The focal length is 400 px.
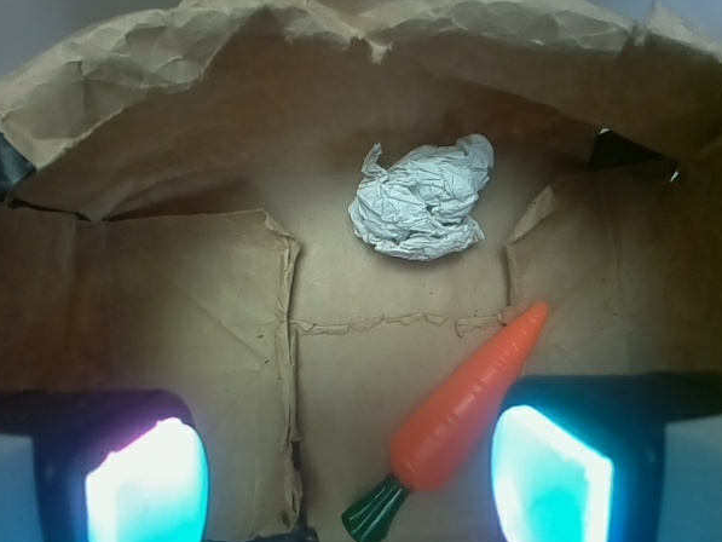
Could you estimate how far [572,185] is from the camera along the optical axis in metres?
0.191

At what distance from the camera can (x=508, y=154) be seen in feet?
0.609

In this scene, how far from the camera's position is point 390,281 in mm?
187

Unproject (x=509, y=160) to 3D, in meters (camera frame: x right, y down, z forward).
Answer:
(0.069, -0.051, 0.187)

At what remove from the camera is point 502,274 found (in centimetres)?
18.8

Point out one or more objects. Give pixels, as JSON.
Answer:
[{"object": "orange toy carrot", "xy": [467, 402]}, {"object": "paper bag", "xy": [136, 306]}, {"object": "white paper", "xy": [423, 199]}]

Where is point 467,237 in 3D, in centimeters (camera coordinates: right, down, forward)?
(4.6, -1.4, 17.5)

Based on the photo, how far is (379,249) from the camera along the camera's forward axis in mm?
177

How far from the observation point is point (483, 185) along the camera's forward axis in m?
0.173

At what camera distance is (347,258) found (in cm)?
18.7

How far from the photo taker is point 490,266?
0.189 m
